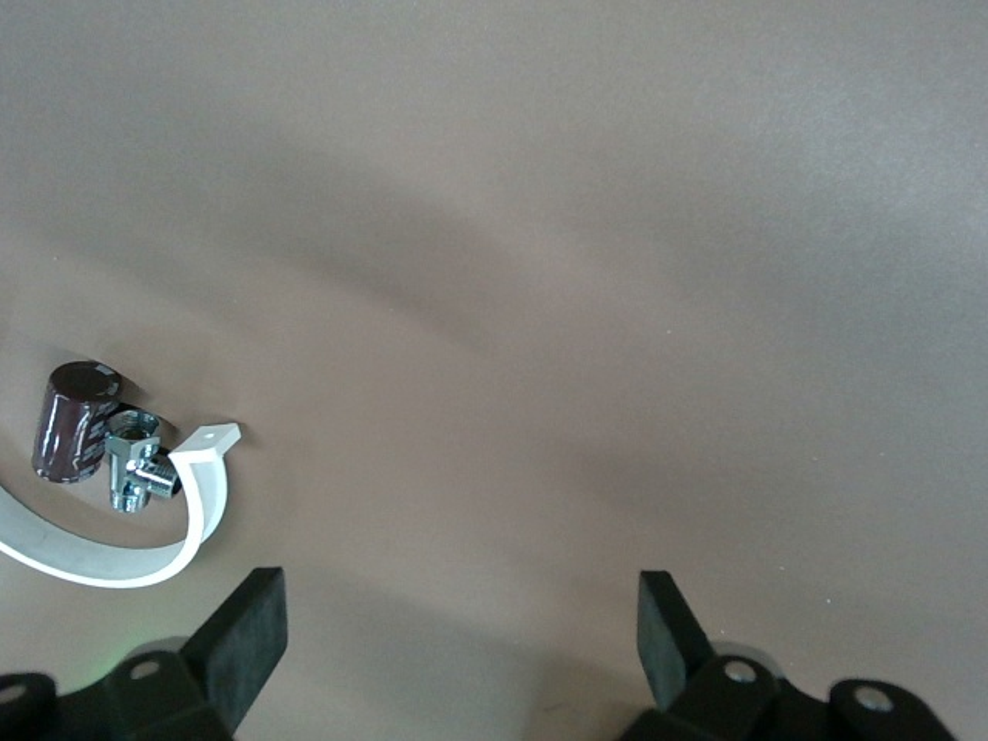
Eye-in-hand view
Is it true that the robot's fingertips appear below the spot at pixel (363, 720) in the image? No.
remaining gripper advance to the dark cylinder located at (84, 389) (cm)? 12.3 centimeters or so.
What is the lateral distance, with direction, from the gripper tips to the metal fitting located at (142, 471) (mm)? Approximately 175 millimeters to the left.
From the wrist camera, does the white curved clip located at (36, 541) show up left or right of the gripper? The white curved clip located at (36, 541)? left.
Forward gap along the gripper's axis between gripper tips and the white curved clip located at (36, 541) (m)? The white curved clip located at (36, 541): 0.181 meters.
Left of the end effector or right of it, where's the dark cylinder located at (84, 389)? That's left.
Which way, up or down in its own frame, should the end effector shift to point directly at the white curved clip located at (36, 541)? Go down.
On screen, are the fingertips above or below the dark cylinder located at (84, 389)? In the picture, the fingertips are below the dark cylinder located at (84, 389).
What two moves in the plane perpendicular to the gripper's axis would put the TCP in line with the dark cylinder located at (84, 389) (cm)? You'd move 18.8 centimeters to the left and 4.6 centimeters up.
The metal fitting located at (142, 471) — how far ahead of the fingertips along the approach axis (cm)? Around 14.4 centimeters forward.
